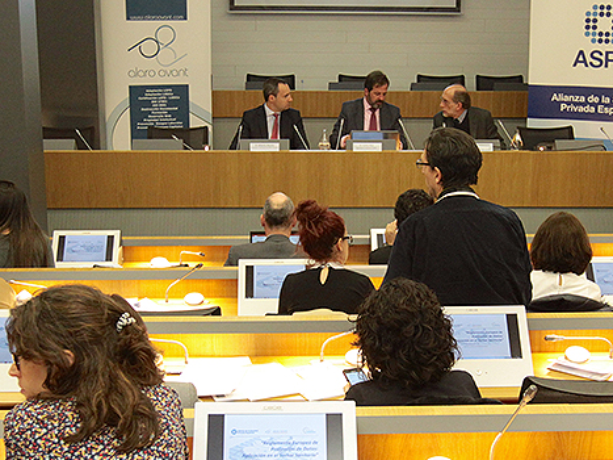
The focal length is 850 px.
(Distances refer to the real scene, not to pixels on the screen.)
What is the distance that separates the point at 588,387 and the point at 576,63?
636 centimetres

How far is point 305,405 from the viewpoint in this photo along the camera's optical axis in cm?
205

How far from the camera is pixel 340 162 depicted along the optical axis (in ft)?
21.1

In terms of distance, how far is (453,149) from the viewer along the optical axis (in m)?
2.92

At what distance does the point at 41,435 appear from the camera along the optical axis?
5.55 feet

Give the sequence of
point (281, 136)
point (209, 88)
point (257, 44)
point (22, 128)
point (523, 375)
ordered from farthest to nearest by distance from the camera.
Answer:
point (257, 44)
point (209, 88)
point (281, 136)
point (22, 128)
point (523, 375)

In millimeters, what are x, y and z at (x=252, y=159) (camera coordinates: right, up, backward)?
(-402, 528, -6448)

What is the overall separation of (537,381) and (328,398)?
74 cm

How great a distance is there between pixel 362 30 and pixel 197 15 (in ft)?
10.8

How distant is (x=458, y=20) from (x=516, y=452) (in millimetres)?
9449

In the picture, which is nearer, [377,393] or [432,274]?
[377,393]

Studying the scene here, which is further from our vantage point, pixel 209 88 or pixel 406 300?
pixel 209 88

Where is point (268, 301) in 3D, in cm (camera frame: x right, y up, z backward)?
(-17, -32, -384)

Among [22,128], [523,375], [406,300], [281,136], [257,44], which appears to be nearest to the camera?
[406,300]

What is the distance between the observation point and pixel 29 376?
5.75 feet

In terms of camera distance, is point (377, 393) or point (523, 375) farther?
point (523, 375)

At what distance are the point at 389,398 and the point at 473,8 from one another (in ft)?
31.1

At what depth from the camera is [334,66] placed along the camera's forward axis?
11.1m

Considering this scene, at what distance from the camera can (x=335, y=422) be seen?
80.0 inches

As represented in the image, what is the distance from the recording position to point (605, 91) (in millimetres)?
8020

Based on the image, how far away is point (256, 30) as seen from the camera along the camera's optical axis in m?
11.0

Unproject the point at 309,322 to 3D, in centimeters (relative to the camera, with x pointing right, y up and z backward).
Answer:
(1, -34, -316)

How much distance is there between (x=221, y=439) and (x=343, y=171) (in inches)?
179
